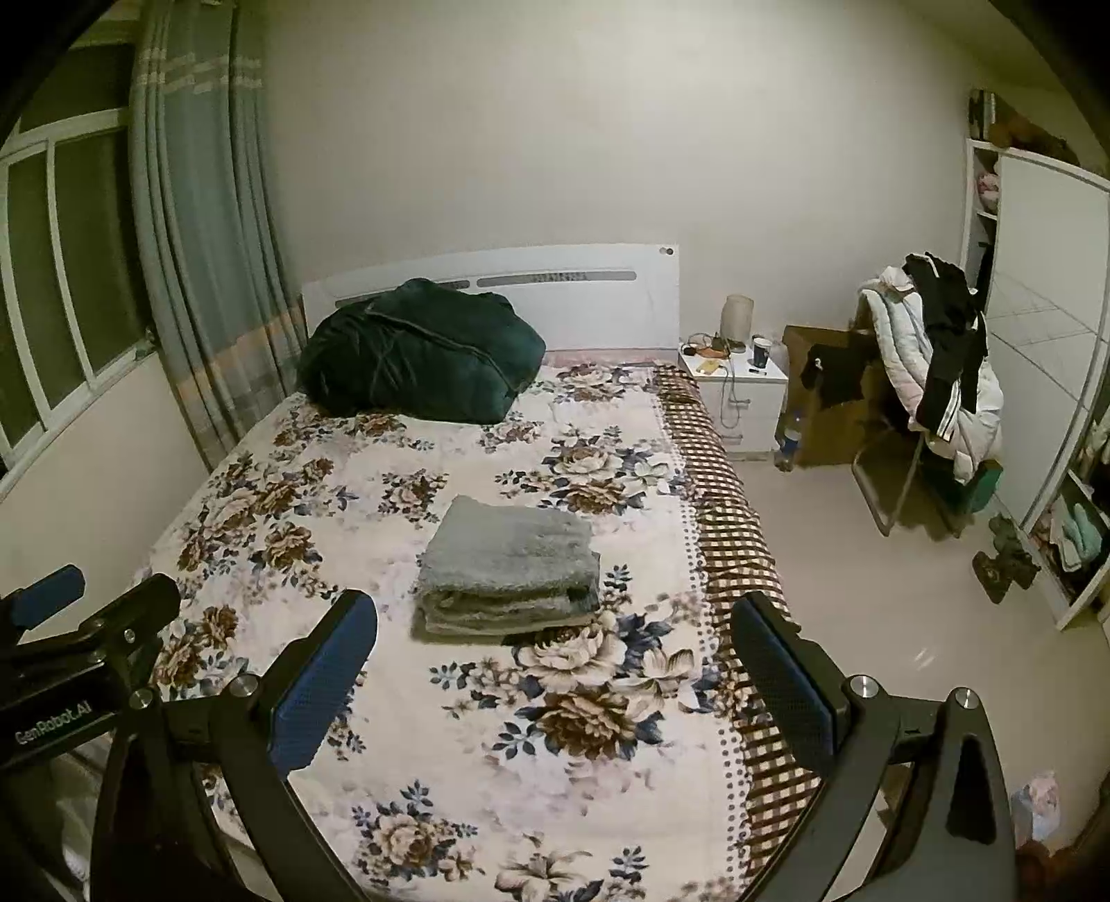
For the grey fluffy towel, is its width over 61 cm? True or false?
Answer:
false
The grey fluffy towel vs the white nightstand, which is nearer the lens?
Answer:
grey fluffy towel
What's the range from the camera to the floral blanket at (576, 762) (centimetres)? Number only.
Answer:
59.1
